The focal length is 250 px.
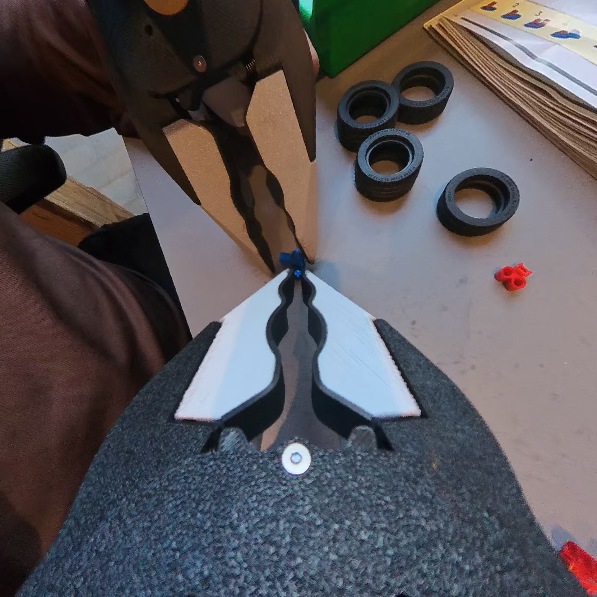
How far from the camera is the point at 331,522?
4.3 centimetres

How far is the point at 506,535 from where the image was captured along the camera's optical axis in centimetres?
4.2

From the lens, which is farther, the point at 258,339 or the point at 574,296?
the point at 574,296

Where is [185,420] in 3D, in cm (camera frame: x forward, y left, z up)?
(6.3, 2.8, -3.1)

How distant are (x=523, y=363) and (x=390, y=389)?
5.15 inches

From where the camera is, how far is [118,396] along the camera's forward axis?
0.20 metres

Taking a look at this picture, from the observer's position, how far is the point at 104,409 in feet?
0.62

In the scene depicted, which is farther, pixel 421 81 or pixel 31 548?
pixel 421 81

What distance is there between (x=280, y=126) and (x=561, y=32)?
202 mm

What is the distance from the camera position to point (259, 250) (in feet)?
0.54

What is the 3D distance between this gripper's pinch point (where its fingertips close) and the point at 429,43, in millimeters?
228

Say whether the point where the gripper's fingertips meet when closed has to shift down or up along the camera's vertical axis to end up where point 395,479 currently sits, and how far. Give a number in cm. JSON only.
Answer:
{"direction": "down", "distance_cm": 4.9}

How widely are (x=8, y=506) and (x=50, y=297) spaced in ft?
0.42

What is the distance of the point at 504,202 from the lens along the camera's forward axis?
6.25 inches

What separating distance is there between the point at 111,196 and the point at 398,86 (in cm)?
136.4

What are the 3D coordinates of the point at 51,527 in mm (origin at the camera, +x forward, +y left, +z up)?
(160, 158, -146)

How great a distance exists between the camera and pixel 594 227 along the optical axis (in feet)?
0.51

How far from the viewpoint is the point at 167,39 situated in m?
0.11

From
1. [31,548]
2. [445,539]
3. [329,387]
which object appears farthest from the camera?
[31,548]

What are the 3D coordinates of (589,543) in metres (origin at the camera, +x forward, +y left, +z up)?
(0.125, -0.145, -0.122)

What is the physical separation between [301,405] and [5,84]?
0.34m

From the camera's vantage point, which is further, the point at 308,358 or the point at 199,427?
the point at 308,358

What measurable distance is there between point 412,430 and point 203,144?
0.16m

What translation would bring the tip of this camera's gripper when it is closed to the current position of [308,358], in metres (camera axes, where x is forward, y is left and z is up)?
(0.017, -0.008, -0.055)

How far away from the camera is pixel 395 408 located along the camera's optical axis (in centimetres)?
6.6

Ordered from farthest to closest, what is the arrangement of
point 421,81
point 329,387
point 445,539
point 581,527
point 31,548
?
point 421,81, point 31,548, point 581,527, point 329,387, point 445,539

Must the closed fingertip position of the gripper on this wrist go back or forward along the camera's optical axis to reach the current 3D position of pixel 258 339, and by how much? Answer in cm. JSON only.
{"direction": "back", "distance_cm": 6.5}
